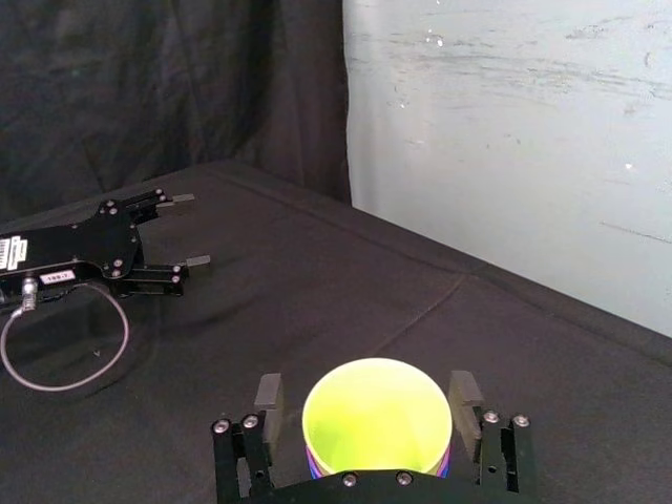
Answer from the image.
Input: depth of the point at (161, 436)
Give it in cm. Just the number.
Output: 29.7
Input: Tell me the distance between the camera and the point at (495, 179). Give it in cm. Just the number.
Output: 70.3
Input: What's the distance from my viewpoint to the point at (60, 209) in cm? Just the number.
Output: 66.4
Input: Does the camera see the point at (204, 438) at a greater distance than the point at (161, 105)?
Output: No
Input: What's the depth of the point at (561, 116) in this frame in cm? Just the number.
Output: 57.9
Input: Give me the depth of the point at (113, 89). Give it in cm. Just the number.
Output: 66.1
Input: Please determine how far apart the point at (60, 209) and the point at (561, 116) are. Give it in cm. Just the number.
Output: 78.0
